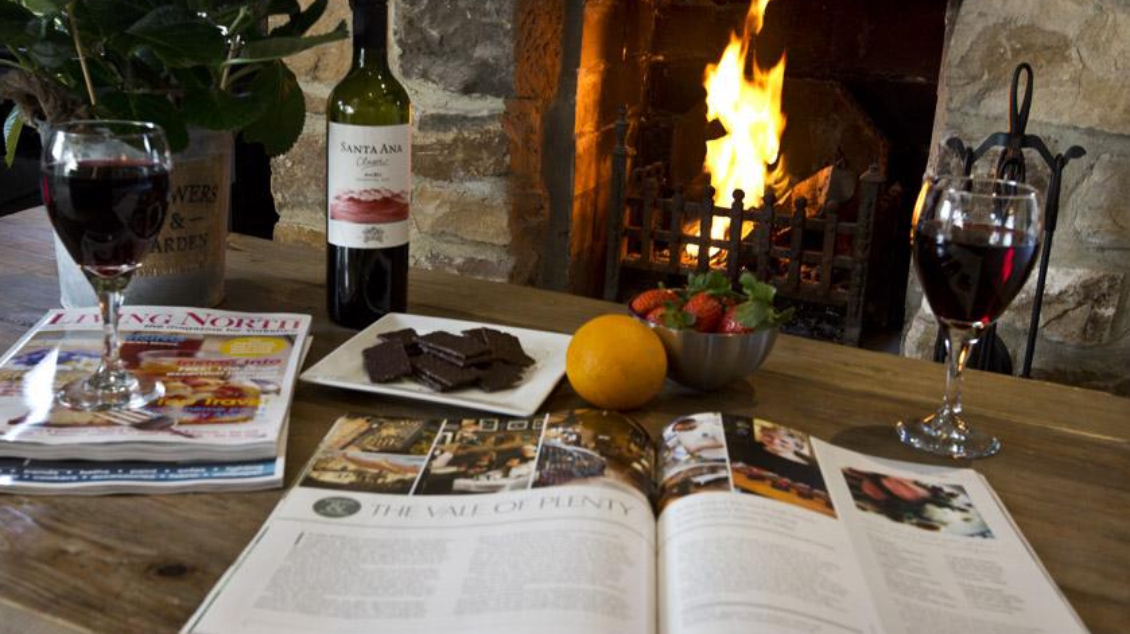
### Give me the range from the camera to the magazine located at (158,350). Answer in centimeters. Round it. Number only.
133

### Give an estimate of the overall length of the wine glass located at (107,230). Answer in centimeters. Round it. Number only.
21

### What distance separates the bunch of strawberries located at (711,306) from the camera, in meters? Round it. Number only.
1.32

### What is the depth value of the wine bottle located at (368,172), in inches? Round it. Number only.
54

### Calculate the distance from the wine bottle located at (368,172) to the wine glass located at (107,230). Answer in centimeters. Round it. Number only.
24

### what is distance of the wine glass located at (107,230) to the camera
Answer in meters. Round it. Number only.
1.23

